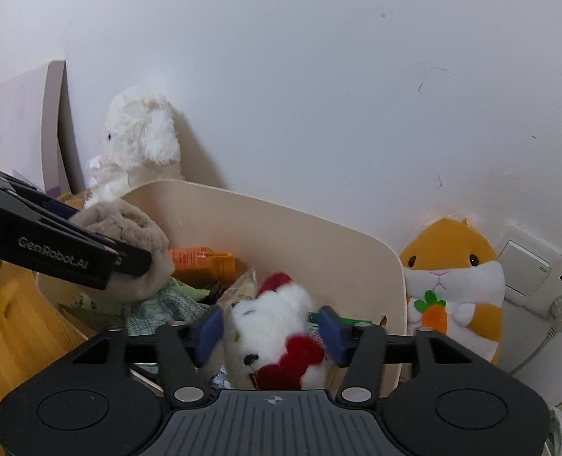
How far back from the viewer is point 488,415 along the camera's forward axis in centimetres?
4.0

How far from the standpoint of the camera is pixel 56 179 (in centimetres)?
54.6

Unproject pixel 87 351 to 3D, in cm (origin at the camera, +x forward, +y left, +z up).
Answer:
(6.6, 5.9, -3.6)

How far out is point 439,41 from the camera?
0.20m

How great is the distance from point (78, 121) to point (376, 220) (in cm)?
65.0

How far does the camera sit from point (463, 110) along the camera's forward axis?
224 mm

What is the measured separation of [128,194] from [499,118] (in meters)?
0.42

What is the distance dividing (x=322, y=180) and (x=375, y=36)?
181mm

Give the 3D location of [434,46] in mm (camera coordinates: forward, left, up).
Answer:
(206, -147, 178)

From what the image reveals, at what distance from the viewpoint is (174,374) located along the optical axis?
62mm

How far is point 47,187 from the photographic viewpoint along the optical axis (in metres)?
0.53

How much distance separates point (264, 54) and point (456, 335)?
13.96 inches

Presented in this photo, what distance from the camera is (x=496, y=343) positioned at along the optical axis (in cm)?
20.5

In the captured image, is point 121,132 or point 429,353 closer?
point 429,353

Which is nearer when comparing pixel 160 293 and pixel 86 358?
pixel 86 358

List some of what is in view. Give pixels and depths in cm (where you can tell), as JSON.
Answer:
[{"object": "wall socket", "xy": [524, 272]}, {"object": "orange hamster plush", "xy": [455, 280], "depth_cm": 21.9}]

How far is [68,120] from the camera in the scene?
52.3cm
